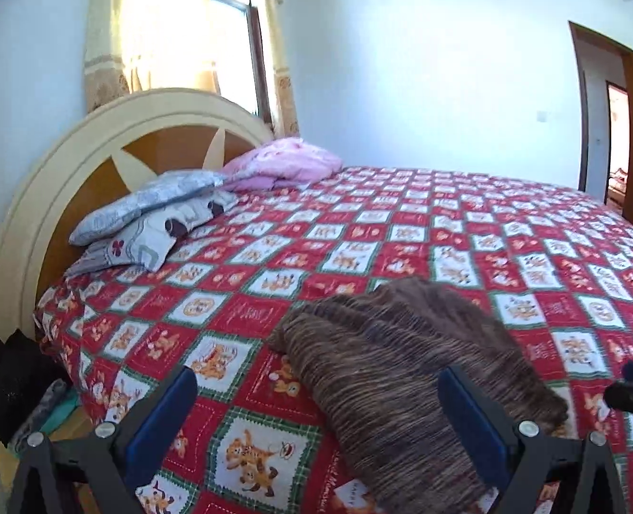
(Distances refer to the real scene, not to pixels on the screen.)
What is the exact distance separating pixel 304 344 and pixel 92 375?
0.337 m

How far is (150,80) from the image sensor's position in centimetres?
90.8

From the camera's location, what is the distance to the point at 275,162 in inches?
47.79

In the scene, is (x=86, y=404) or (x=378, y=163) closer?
(x=86, y=404)

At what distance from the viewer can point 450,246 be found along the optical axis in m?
0.540

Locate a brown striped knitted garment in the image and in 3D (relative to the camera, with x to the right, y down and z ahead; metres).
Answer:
[399,387], at (0.068, 0.105, 0.211)

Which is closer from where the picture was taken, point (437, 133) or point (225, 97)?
point (225, 97)

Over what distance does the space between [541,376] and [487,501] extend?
0.156 metres

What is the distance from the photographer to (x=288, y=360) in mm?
288

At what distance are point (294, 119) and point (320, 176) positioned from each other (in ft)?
3.017

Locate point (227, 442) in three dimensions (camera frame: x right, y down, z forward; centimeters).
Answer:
(-7.8, 16.0, 20.7)

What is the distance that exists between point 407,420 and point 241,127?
5.183 feet

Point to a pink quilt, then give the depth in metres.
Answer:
[286,161], 1.219 metres

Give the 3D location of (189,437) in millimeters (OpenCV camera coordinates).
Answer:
(-119, 164, 213)

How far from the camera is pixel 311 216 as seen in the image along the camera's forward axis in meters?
0.775

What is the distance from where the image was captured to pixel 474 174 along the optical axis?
131.6 cm

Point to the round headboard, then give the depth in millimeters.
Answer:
[86,160], 696 millimeters

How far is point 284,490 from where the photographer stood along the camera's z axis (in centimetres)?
17.1

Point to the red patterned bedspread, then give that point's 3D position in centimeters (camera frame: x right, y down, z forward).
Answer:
(419, 226), at (24.1, -7.3, 64.9)

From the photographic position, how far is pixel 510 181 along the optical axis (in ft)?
3.820

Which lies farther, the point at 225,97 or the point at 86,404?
the point at 225,97
